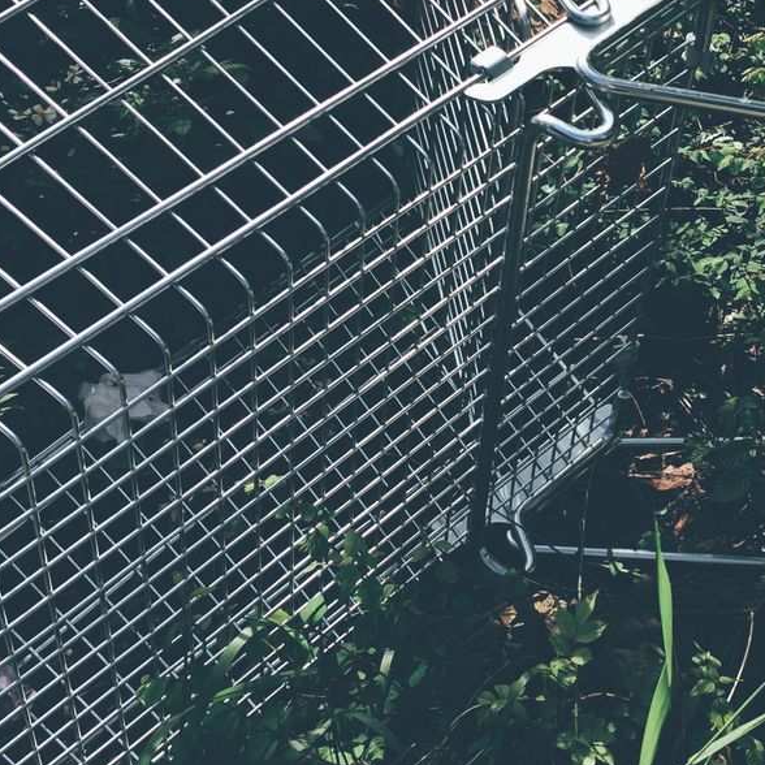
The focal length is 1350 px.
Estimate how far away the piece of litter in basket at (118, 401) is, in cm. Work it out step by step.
Endpoints: (81, 406), (167, 406)
True size ≈ 16.2 cm
Size in the image = 167 - 81 = 86 px
Depth = focal length × true size / size in the image = 1350 × 16.2 / 86 = 254.3 cm
